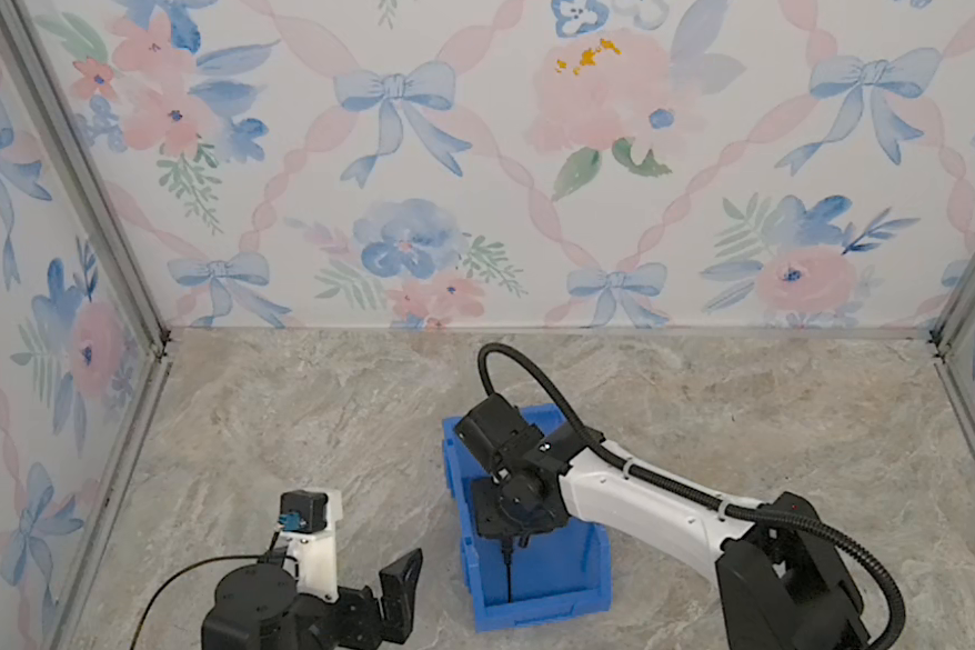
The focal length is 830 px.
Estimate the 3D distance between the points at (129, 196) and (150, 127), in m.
0.117
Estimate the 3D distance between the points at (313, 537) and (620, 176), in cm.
64.4
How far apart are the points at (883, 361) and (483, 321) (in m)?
0.582
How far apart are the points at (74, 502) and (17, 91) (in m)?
0.491
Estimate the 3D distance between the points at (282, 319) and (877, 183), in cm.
84.7
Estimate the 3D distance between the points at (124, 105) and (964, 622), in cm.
114.5
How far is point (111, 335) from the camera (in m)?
1.159
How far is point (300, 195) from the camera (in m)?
1.076
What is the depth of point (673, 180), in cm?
106.6
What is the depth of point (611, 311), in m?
1.239
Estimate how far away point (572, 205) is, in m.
1.092
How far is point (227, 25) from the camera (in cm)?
91.5
